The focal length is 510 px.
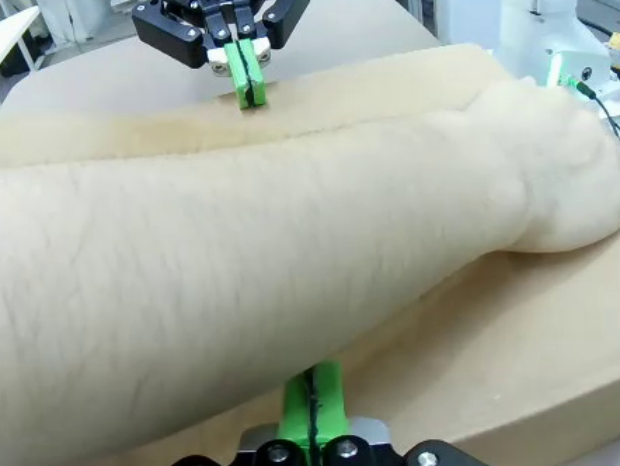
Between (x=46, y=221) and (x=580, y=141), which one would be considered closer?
(x=46, y=221)

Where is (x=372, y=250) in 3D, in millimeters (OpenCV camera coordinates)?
(16, 4, 130)

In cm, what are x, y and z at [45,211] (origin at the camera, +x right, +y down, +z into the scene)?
(-5.5, -0.5, 9.6)

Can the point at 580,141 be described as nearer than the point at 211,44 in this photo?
Yes

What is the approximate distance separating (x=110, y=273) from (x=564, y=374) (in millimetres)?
154

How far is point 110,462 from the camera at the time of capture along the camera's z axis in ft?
0.52

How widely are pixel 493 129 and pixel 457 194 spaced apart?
0.04m

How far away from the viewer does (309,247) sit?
0.12 meters

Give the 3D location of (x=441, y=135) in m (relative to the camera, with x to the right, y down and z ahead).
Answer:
(0.043, -0.032, 0.162)

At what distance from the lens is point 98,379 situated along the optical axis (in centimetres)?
9.2

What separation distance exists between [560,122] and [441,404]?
0.13 meters

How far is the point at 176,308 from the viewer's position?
10.1 centimetres

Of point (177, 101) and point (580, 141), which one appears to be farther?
point (177, 101)

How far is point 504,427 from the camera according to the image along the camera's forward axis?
0.514 feet

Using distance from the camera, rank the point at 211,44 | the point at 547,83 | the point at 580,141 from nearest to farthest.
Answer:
the point at 580,141
the point at 211,44
the point at 547,83

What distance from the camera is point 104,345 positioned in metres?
0.09

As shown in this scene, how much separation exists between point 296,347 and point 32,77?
77.2 cm

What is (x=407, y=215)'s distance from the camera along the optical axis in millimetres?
138

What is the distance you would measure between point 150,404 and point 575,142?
0.19 m

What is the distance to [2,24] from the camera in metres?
1.11

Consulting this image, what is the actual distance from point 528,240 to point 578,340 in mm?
43

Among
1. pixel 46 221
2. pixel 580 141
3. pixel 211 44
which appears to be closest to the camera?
pixel 46 221

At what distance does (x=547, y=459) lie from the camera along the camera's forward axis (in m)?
0.21
